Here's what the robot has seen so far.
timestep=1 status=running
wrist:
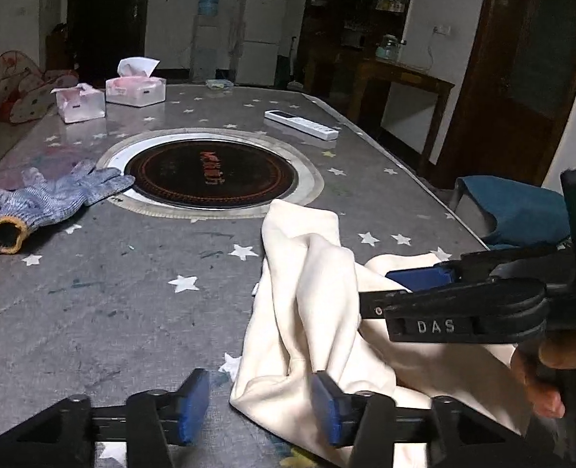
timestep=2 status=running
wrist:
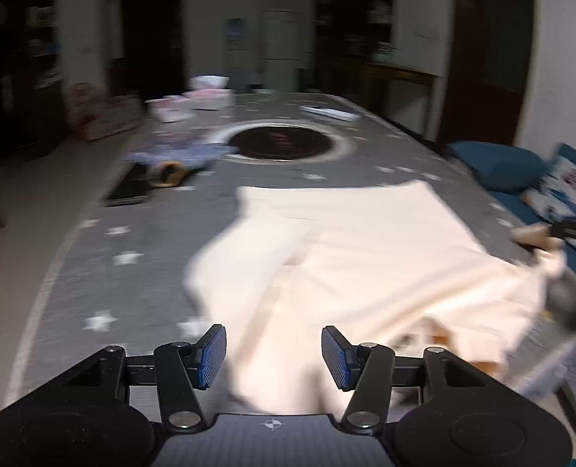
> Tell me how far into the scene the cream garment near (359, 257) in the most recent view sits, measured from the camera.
12.5 inches.
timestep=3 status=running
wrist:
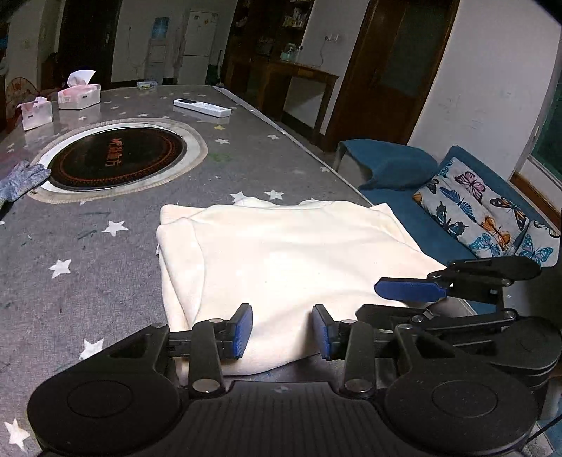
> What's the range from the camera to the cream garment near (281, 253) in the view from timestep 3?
8.2 inches.
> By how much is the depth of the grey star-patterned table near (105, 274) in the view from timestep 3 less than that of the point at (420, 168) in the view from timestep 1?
96.4 inches.
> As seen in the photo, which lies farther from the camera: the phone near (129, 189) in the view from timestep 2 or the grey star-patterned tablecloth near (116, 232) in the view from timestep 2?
The phone.
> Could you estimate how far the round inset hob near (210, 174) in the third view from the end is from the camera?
18.6 inches.
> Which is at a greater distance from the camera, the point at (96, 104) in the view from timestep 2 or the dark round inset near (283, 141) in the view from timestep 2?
The point at (96, 104) in the view from timestep 2.
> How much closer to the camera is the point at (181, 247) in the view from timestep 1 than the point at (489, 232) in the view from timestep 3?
28.2 inches.
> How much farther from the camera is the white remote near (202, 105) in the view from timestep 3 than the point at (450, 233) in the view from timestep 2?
6.5 inches.
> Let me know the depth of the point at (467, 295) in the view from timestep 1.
6.5 inches.
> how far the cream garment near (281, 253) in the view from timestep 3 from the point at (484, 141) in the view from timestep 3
68.0 inches.
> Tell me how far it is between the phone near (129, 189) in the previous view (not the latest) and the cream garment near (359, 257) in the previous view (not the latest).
14.0 inches.
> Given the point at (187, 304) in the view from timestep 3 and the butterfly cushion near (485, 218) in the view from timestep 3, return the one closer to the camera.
The point at (187, 304) in the view from timestep 3.
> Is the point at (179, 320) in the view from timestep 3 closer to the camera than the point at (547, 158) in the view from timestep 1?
Yes.
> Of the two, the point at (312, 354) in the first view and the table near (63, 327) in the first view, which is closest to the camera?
The point at (312, 354) in the first view.
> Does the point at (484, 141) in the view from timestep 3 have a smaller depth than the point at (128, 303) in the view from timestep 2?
No.
